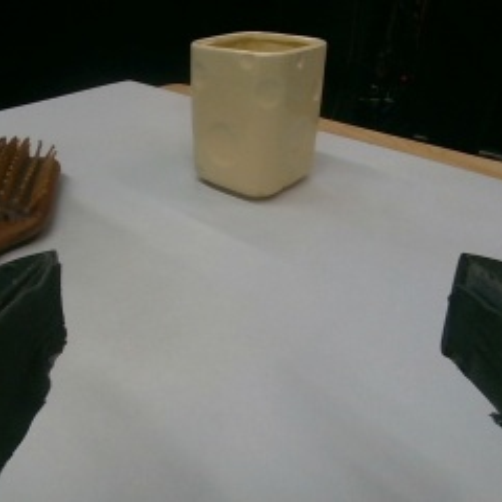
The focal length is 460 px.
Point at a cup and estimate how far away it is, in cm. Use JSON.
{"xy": [258, 67], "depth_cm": 29.9}
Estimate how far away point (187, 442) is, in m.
0.18
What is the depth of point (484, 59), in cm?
154.2
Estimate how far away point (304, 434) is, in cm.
18.6
